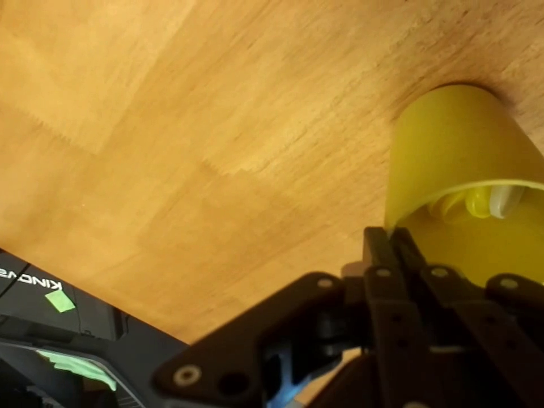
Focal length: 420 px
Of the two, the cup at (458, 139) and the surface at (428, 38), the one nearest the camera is the cup at (458, 139).
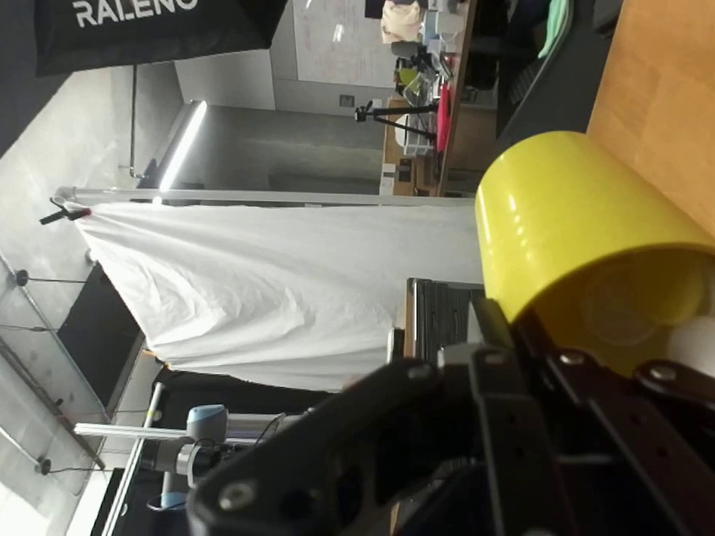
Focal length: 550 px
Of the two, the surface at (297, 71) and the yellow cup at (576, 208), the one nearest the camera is the yellow cup at (576, 208).
